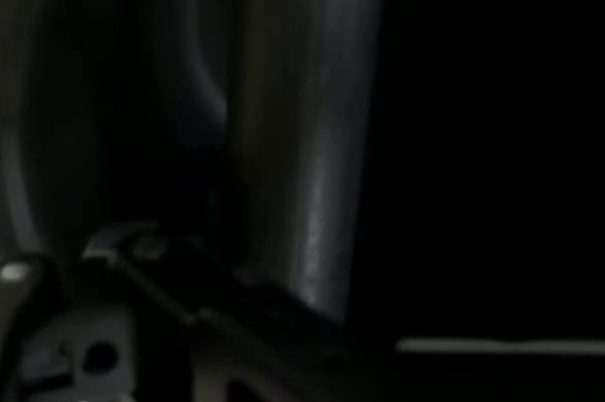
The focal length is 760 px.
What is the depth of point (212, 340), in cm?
9.1
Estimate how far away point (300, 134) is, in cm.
13.1
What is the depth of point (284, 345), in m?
0.09
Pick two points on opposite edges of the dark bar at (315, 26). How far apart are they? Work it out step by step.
True size ~ 2.4 cm
Edges: (239, 18), (377, 34)
Apparent size = sqrt((377 - 239)**2 + (34 - 18)**2) = 139 px
